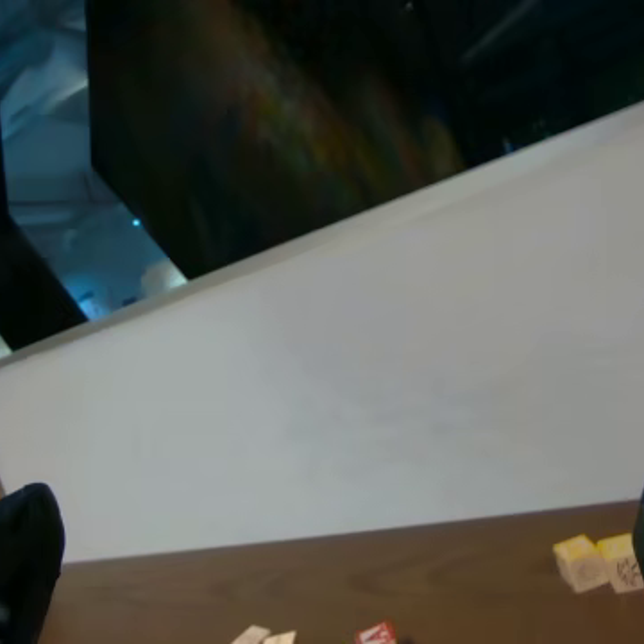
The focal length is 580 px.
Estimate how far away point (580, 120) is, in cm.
59.5
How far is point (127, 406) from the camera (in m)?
0.849
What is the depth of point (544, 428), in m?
0.593
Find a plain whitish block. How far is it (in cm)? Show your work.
Position in the image: (578, 557)
Opposite edges: (560, 571), (600, 556)
Apparent size = √((600 - 560)² + (571 - 556)²) = 43 px
True size ≈ 3.6 cm
Depth = focal length · true size / apparent size = 580 · 3.6 / 43 = 48.6 cm
